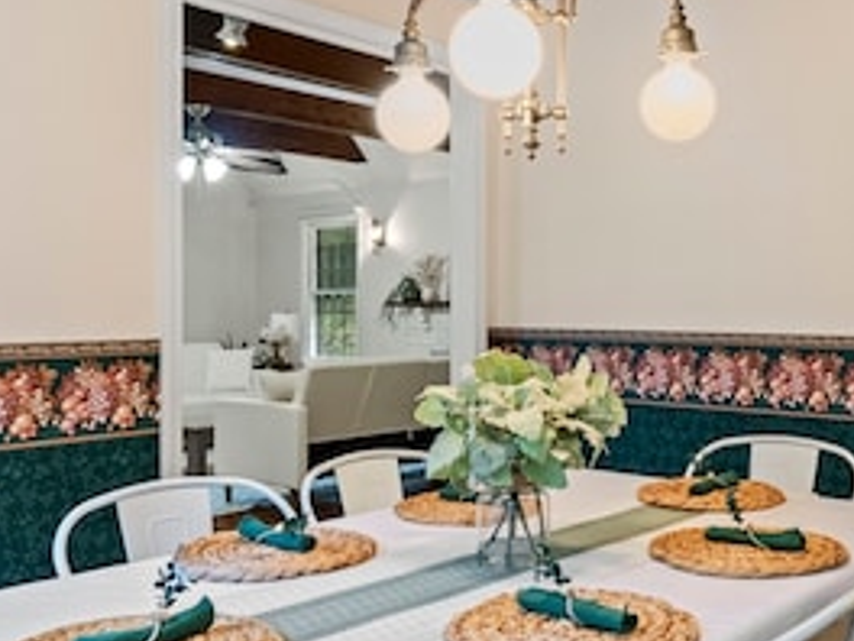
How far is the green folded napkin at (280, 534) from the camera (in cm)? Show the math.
Edges: (235, 530), (315, 540)
Physical span ≈ 14.7 cm
Span in the image = √((315 - 235)² + (540 - 530)²) = 81 px
Focal length ≈ 1010 px
Distance from the camera = focal length × physical span / span in the image = 1010 × 14.7 / 81 = 183.3 cm
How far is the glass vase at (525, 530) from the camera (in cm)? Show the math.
Edges: (518, 477), (517, 573)
Physical span ≈ 17.5 cm
Span in the image = √((518 - 517)² + (573 - 477)²) = 96 px
Distance from the camera = focal length × physical span / span in the image = 1010 × 17.5 / 96 = 184.1 cm
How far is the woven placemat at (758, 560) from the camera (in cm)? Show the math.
Edges: (647, 548), (850, 558)
Physical span ≈ 36.4 cm
Span in the image = √((850 - 647)² + (558 - 548)²) = 203 px
Distance from the camera = focal length × physical span / span in the image = 1010 × 36.4 / 203 = 181.1 cm
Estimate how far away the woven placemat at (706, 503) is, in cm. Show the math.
Edges: (636, 493), (786, 499)
Physical span ≈ 35.0 cm
Span in the image = √((786 - 636)² + (499 - 493)²) = 150 px
Distance from the camera = focal length × physical span / span in the image = 1010 × 35.0 / 150 = 235.7 cm
